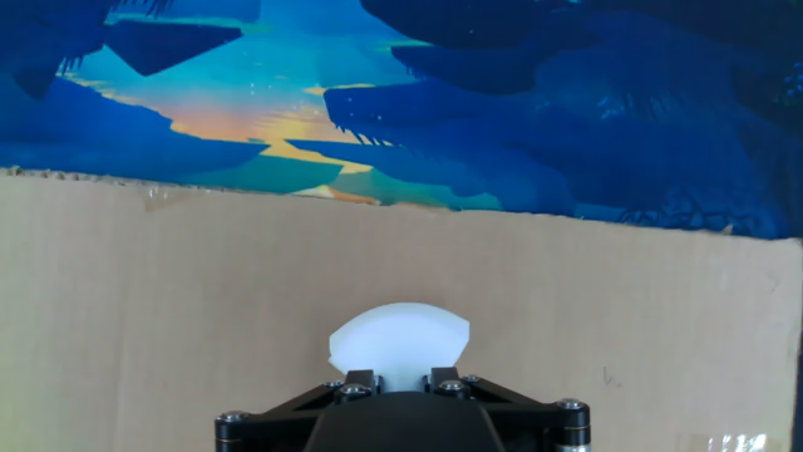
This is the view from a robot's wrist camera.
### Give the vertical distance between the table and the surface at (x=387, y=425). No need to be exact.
roughly 178mm

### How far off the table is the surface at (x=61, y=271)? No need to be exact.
roughly 0mm

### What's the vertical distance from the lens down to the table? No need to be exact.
roughly 293mm

